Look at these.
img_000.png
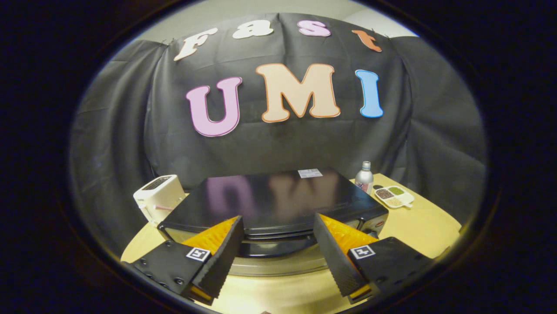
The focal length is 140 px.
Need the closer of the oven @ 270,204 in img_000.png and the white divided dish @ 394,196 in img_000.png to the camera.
The oven
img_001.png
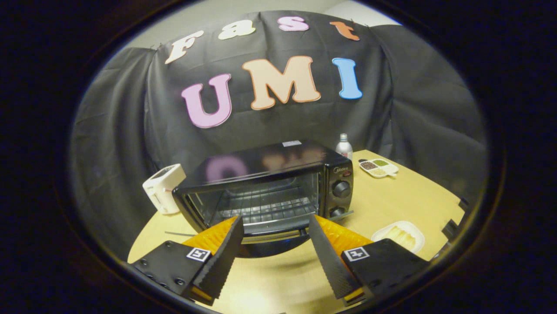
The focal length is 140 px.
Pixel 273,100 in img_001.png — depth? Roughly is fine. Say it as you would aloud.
Sixty-four centimetres
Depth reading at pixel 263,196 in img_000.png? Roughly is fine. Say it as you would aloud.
Twenty-three centimetres
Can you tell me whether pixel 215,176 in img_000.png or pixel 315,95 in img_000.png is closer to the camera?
Pixel 315,95 in img_000.png
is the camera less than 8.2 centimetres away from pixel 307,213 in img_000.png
No
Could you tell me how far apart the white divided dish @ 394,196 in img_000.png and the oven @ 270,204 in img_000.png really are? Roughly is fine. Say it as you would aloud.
Fifty-two centimetres
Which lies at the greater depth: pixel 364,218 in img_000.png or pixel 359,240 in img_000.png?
Pixel 364,218 in img_000.png
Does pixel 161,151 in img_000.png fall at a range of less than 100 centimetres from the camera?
Yes
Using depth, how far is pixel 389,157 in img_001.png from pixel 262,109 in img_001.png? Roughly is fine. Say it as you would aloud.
Ninety-five centimetres
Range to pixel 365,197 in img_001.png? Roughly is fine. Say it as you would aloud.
Thirty-nine centimetres
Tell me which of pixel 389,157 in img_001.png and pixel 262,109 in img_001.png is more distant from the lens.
Pixel 389,157 in img_001.png
